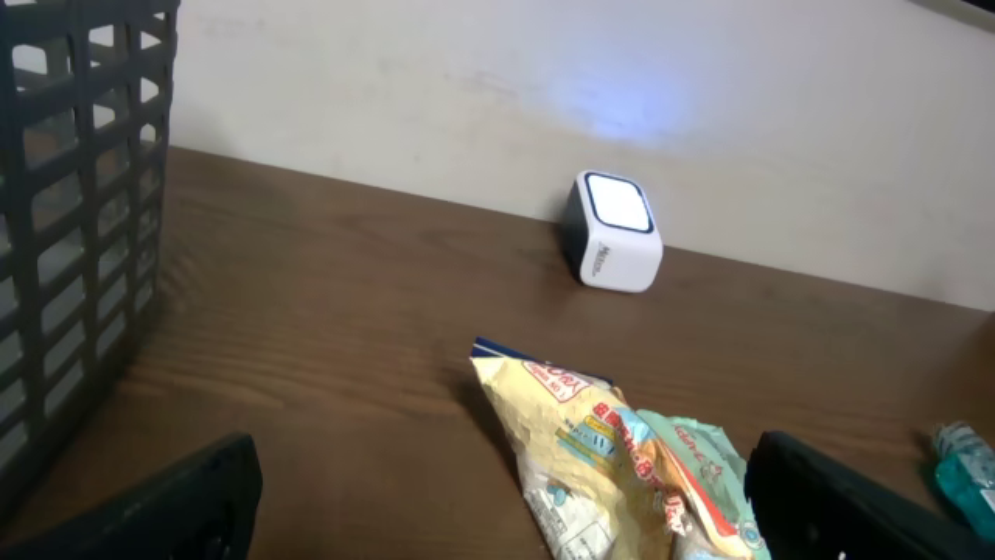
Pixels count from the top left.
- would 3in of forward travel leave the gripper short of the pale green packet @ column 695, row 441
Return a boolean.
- true
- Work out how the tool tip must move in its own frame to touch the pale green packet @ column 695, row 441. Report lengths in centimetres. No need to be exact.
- right 11cm, down 13cm, forward 14cm
